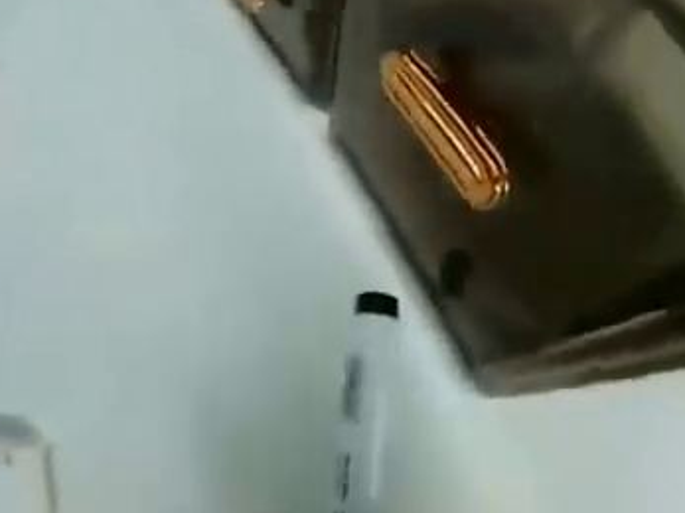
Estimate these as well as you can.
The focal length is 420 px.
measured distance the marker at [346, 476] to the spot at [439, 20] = 5 in
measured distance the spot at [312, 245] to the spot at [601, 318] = 4 in
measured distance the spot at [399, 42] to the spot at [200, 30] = 5 in
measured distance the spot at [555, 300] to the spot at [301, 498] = 4 in
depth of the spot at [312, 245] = 5 in
